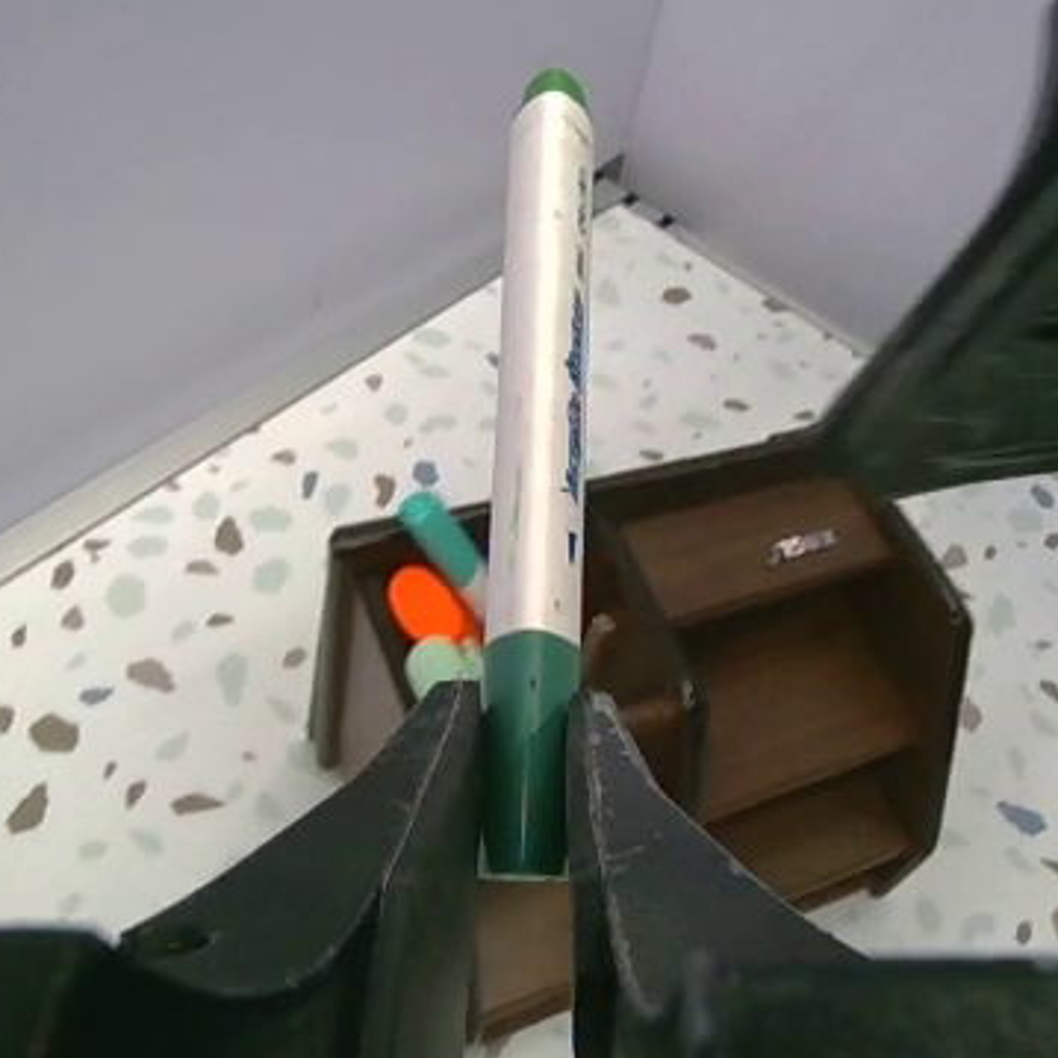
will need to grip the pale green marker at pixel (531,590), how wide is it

1.2 cm

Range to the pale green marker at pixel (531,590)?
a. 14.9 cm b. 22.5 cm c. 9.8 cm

a

